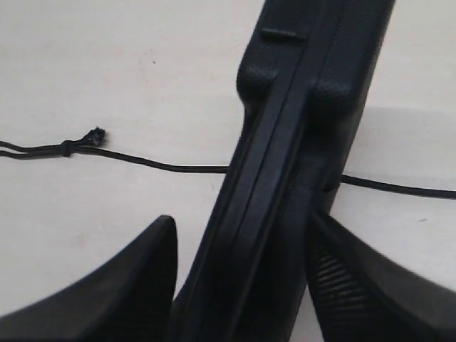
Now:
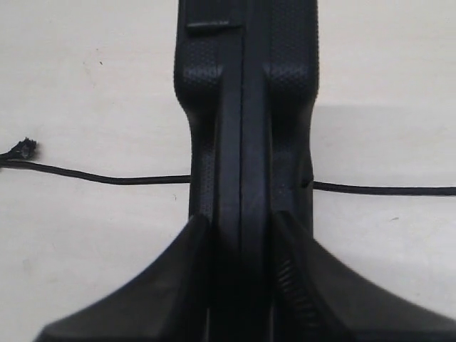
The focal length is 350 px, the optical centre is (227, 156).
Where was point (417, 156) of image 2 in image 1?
[450, 160]
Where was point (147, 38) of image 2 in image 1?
[199, 41]
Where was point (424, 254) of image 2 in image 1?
[449, 255]
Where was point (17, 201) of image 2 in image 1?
[83, 182]
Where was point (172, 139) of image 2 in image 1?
[216, 134]
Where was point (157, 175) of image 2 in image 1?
[201, 166]
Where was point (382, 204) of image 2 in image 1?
[411, 205]
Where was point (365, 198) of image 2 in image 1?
[395, 198]
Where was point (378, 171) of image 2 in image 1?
[410, 173]
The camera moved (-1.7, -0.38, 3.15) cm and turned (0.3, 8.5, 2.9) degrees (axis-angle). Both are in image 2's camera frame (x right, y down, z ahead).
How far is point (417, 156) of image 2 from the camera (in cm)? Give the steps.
Match in image 1: (450, 160)
Lens distortion: small
Without the rotation = (450, 160) rotated by (-0.3, -8.5, -2.9) degrees = (383, 152)
Shift in x = 383 - 417 = -34 px
Pixels from centre = 383 - 227 = 156 px
Depth = (focal length × move right - pixels from centre × move ahead) / shift = (350 × (-1.7) - 156 × 3.15) / (-34) = (-595 - 491.4) / (-34) = -1086.4 / (-34) = 32.0 cm
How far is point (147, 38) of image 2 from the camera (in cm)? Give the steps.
Match in image 1: (199, 41)
Lens distortion: small
Without the rotation = (199, 41) rotated by (-0.3, -8.5, -2.9) degrees = (140, 43)
Shift in x = 140 - 147 = -7 px, too small to triangulate
Depth by eye ≈ 41.4 cm
